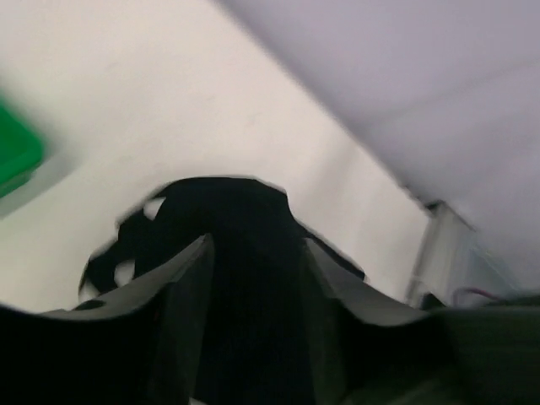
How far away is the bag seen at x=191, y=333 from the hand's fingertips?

It's 5.0 centimeters.

